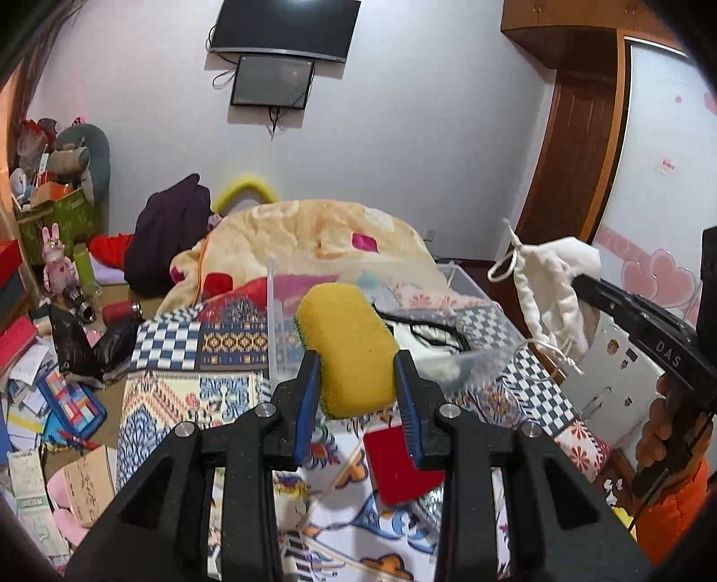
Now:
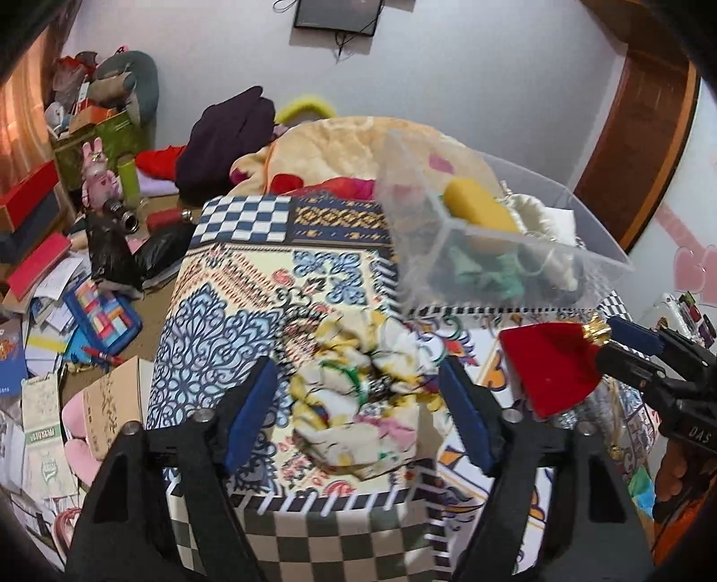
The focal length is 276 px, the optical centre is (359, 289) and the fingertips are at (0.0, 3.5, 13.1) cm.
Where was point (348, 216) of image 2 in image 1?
[244, 339]
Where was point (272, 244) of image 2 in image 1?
[185, 371]
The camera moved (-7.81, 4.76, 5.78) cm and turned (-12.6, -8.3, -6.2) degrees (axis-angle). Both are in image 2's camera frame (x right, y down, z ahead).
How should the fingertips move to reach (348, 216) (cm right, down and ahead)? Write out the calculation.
Match in image 1: (244, 339)
Lens distortion: too large to triangulate
Estimated depth ~ 25.1 cm
Right of the camera ~ -1.0 cm
Down from the camera ~ -6.8 cm
Offset = (right, down, depth) - fingertips = (-1.0, -6.8, 25.1) - (0.0, 3.5, 13.1) = (-1.0, -10.3, 12.0) cm
Between the fingers? no
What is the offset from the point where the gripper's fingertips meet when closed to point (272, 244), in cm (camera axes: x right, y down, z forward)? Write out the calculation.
Match in image 1: (185, 371)
Lens distortion: too large to triangulate
Estimated depth ~ 21.0 cm
Right of the camera ~ -6.9 cm
Down from the camera ~ -3.6 cm
Offset = (right, down, depth) - fingertips = (-6.9, -3.6, 21.0) - (0.0, 3.5, 13.1) = (-6.9, -7.1, 7.9) cm
Between the fingers? no
